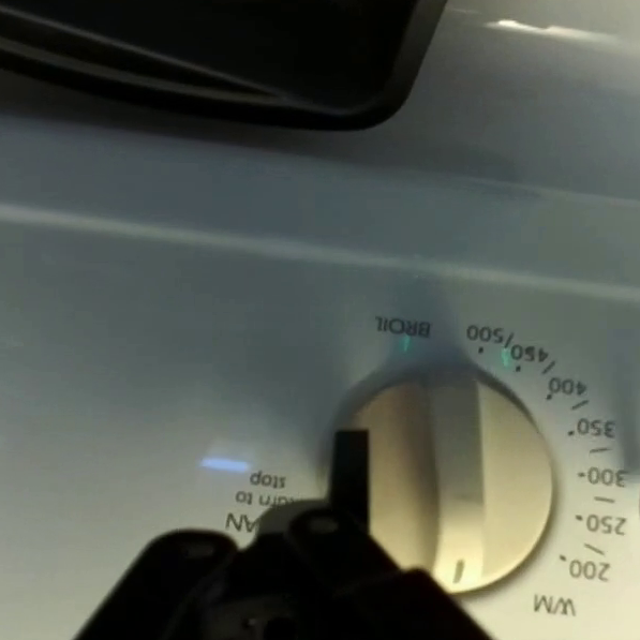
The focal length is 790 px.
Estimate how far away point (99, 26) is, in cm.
22.7
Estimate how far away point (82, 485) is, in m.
0.171
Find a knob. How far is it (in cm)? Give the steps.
Location: (459, 507)
Edges: (439, 374), (476, 588)
Size in the image = √((476 - 439)² + (588 - 374)²) = 217 px
Real size ≈ 4.8 cm
Depth = focal length × real size / size in the image = 790 × 4.8 / 217 = 17.5 cm
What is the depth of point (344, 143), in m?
0.267
